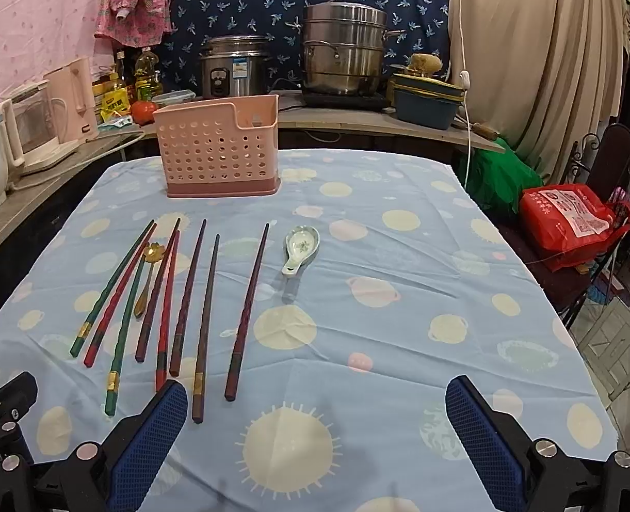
[request] What is the distance between the pink perforated utensil holder located at <221, 154> and the gold spoon located at <148, 277>, measured point to point? Report lengths in centimeters.
[reply] 21.7
[request] Estimate the distance from the camera to the surface at <232, 488>. Report lengths in centimeters.
[reply] 15.8
[request] How long would a straight line from the white ceramic spoon located at <298, 249> to the surface at <362, 344> be? Report lengths in centimeters.
[reply] 14.3
[request] Is the distance from the camera to the red bag located at <569, 221> greater than the distance to the pink perforated utensil holder located at <221, 154>? Yes or no?
[reply] yes
[request] Could you check which is nearer to the camera, the surface at <483, 106> or the surface at <362, 344>?
[reply] surface at <362, 344>
[request] Which of the gold spoon located at <148, 277> or the surface at <370, 469> is the shorter distance from the camera?
[reply] surface at <370, 469>
[request] What's the distance from my viewpoint to the surface at <189, 190>? Report lengths in centimeters.
[reply] 48.4
[request] Compare the depth of the surface at <397, 75> and the surface at <323, 276>. Which is farther?
[reply] surface at <397, 75>
